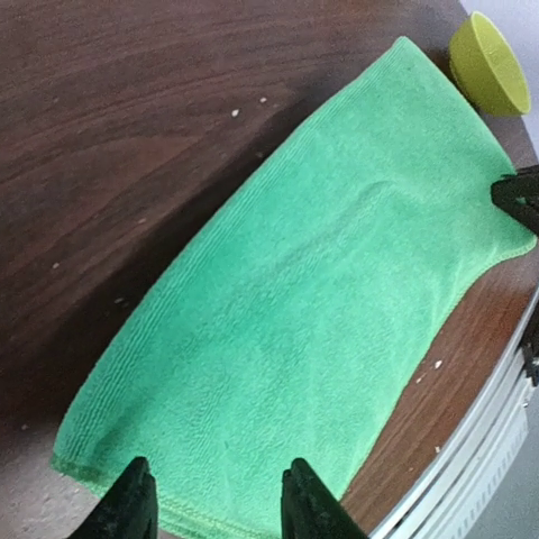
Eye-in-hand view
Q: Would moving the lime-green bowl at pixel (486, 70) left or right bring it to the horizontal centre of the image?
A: Left
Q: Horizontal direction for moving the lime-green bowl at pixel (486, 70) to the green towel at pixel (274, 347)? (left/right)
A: Left
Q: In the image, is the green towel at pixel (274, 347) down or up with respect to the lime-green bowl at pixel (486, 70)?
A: Down
